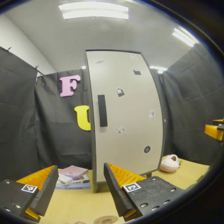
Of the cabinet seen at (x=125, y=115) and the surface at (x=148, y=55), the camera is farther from the surface at (x=148, y=55).
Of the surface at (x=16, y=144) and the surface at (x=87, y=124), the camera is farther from the surface at (x=87, y=124).
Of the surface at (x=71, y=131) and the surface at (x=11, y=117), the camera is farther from the surface at (x=71, y=131).
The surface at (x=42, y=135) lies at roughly 913 millimeters from the camera.
